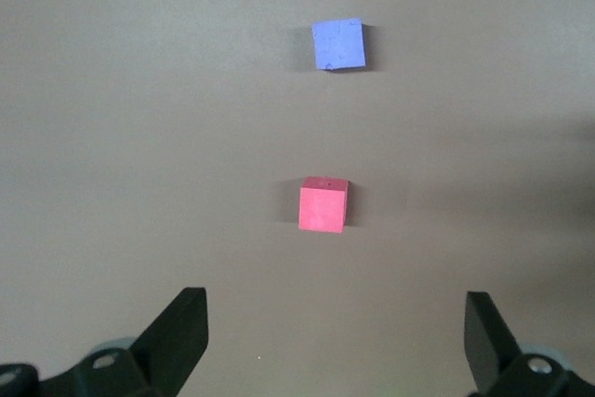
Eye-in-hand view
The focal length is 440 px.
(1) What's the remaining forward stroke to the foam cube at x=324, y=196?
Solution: The approach depth from the fingertips to the foam cube at x=324, y=196 is about 42 cm.
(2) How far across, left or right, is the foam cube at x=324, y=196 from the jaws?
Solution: In the left-right direction, the foam cube at x=324, y=196 is displaced from the claw by 4 cm left.
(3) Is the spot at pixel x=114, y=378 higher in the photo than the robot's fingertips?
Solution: No.
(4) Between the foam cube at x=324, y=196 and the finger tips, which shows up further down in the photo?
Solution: The finger tips are further down in the photo.
